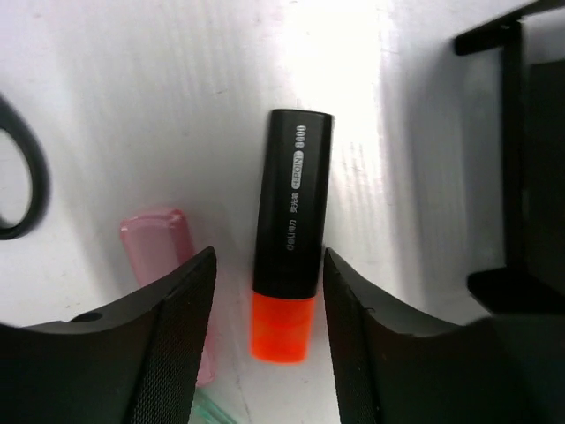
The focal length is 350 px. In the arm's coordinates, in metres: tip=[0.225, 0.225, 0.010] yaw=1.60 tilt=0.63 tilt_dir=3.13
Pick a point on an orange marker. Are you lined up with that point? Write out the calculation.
Orange marker: pixel (290, 238)
Going straight down, the gripper lands at: (268, 255)
Error right in the image ~ 0.008 m
Error up in the image ~ 0.012 m
Image right, in the arm's axes = (cos(yaw), sin(yaw)) = (cos(1.60), sin(1.60)) = (-0.029, 1.000)
Image up, in the arm's axes = (-sin(yaw), cos(yaw)) = (-1.000, -0.029)
Move = error right * image right + error up * image up = 0.008 * (-0.029, 1.000) + 0.012 * (-1.000, -0.029) = (-0.012, 0.008) m
New position = tip + move = (0.225, 0.225) + (-0.012, 0.008) = (0.213, 0.233) m
Length of the move = sqrt((-0.012)**2 + 0.008**2) = 0.014 m
Lined up (within 0.02 m)? 0.014 < 0.02, so yes
